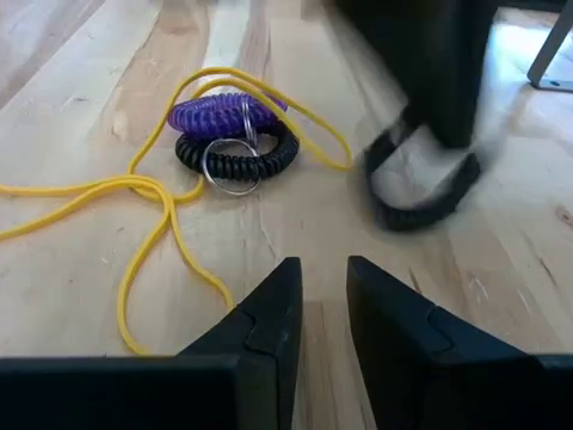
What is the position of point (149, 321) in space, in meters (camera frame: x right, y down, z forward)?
(-0.040, 0.031, 0.114)

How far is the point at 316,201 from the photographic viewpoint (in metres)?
0.16

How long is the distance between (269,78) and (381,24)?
12.1cm

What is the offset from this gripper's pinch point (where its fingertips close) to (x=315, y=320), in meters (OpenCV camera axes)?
(-0.004, 0.014, 0.011)

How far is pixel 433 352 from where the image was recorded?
0.06 m

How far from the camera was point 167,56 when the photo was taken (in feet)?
0.81

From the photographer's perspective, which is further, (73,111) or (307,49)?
(307,49)

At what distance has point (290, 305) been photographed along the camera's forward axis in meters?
0.08

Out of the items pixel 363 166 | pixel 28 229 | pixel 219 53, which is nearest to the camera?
pixel 28 229

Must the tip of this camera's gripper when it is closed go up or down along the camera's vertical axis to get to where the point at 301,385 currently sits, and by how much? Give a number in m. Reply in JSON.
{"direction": "down", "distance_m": 0.027}

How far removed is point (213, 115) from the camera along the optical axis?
0.16m

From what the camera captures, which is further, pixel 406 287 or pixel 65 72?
pixel 65 72

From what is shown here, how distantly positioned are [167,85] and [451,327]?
0.665 ft

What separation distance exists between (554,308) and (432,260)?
44 millimetres

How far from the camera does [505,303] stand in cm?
13.2

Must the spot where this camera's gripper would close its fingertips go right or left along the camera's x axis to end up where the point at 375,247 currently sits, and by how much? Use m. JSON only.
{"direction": "right", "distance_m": 0.020}

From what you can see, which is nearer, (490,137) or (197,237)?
(197,237)

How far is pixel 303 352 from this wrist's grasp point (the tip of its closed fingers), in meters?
0.02

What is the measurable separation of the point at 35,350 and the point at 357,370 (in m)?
0.09

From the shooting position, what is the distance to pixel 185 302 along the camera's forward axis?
0.12m

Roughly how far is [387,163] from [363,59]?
0.424 feet

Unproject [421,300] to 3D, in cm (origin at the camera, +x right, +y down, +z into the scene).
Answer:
(2.8, 1.7, 7.9)

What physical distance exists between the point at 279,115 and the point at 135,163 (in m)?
0.06

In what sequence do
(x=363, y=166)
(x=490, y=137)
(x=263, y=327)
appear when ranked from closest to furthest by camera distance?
1. (x=263, y=327)
2. (x=363, y=166)
3. (x=490, y=137)

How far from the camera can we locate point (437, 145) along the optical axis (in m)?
0.15

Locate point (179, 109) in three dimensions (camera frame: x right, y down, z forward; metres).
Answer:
(-0.045, -0.045, 0.165)

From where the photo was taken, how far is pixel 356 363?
111mm
